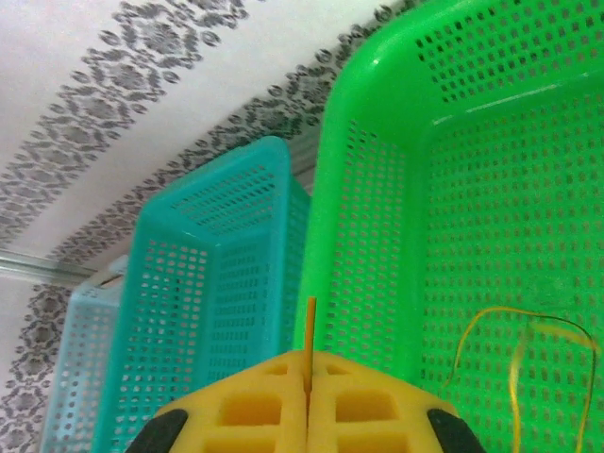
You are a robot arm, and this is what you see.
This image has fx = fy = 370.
Horizontal side of the green basket located at (458, 203) where the fingertips appear: left
The teal basket located at (209, 310), when compared with the green basket located at (458, 203) in the photo, sits on the left.
toward the green basket located at (458, 203), the camera-relative depth direction for the teal basket located at (209, 310): closer
In this shot, the vertical image direction of the teal basket located at (209, 310) with respect to the green basket located at (458, 203) is down.
